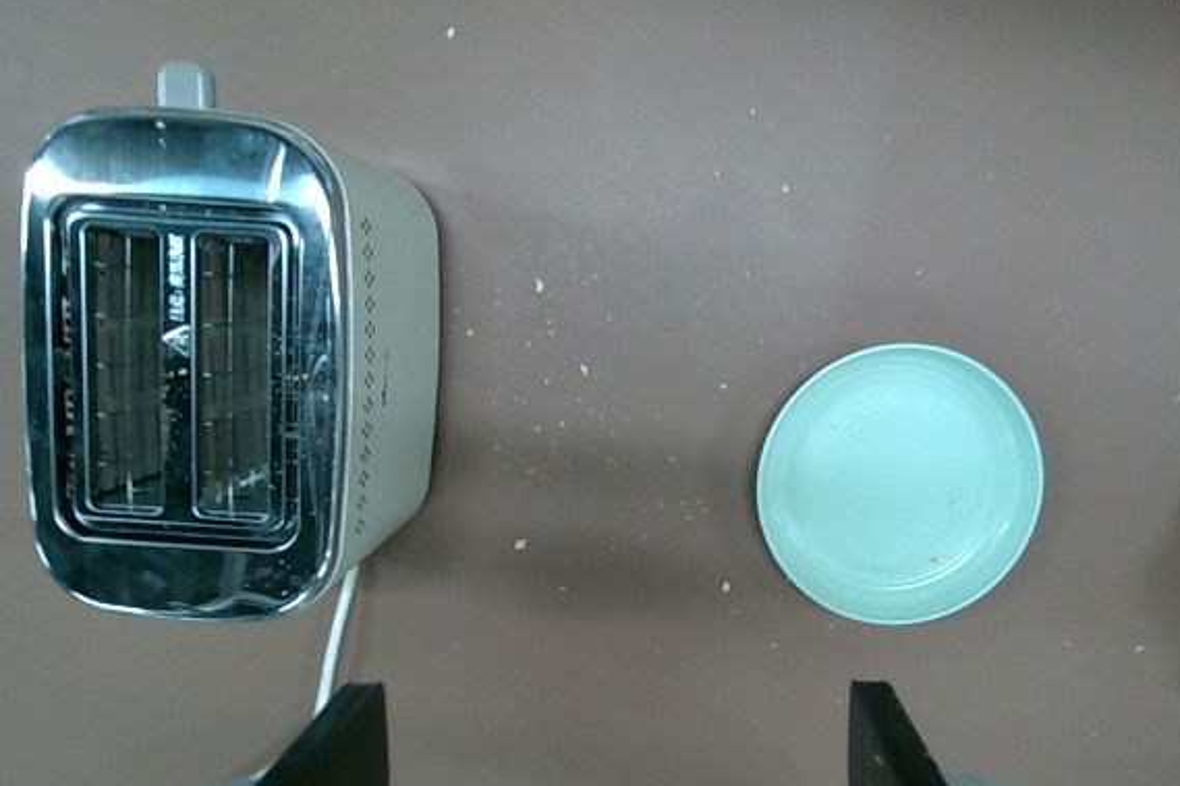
Hey, can you tell me if the blue plate located at <901, 459> is narrower than 20 inches? Format: JSON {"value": true}
I need the toaster located at <233, 274> at the blue plate located at <901, 459>. Do I move it left or right in the picture? Format: JSON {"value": "right"}
Which direction on screen, down or up, brings the toaster located at <233, 274> to the blue plate located at <901, 459>? Format: JSON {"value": "down"}
